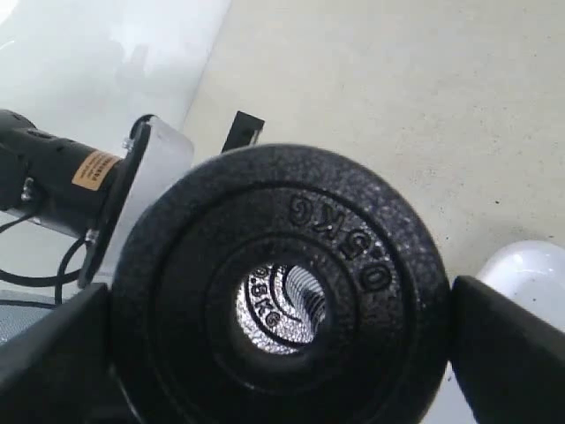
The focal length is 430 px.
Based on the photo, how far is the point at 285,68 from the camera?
1.954 feet

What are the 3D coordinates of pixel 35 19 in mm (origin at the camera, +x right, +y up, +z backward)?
(-387, 270, -692)

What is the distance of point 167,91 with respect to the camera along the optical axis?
0.816 metres

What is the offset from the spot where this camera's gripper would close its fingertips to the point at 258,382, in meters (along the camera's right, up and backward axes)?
(-0.007, -0.012, 0.016)

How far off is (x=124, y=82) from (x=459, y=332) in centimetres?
77.7

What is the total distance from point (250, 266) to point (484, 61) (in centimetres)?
30.2

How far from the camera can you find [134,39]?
0.763 meters

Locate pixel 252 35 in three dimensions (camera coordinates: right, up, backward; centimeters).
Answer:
(-4.8, 25.9, -72.8)

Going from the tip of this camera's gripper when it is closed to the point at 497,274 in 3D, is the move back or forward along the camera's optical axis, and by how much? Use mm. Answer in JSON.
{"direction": "forward", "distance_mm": 142}

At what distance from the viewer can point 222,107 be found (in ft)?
2.424

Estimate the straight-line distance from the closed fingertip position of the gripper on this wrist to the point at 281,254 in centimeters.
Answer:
2.3

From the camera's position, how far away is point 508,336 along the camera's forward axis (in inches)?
3.47

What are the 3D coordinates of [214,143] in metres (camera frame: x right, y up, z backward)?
(-0.110, 0.079, -0.718)

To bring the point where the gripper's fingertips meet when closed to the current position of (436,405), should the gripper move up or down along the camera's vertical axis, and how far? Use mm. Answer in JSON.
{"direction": "down", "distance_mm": 102}

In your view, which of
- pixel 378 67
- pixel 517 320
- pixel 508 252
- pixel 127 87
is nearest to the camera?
pixel 517 320

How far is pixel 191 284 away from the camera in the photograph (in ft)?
0.348

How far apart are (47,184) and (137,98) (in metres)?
0.596

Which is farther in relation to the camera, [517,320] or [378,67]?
[378,67]

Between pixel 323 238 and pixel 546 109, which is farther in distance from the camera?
pixel 546 109

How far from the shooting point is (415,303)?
0.105 meters

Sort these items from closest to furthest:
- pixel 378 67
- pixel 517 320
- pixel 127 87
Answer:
1. pixel 517 320
2. pixel 378 67
3. pixel 127 87

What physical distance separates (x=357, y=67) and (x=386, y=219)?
1.266 ft

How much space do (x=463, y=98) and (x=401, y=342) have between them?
28.0 centimetres

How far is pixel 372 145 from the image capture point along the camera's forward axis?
0.405 m

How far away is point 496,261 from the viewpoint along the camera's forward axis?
0.260 meters

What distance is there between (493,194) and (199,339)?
0.818 ft
